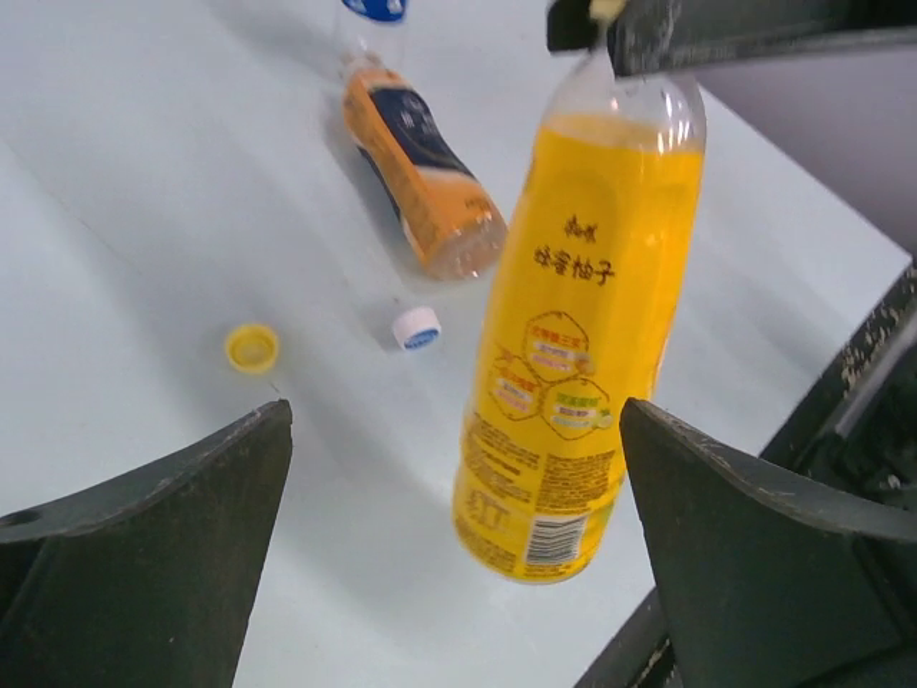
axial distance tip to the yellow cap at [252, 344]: 14.0 cm.
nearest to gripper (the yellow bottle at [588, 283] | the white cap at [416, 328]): The yellow bottle.
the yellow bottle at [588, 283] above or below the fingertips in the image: Above.
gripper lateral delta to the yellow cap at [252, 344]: 12.7 cm to the left.
